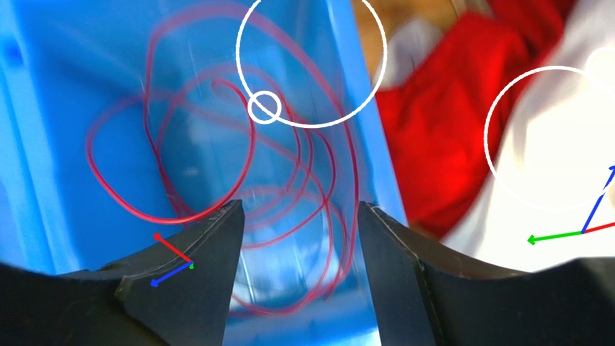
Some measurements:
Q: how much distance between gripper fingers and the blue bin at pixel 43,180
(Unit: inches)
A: Around 4.5 inches
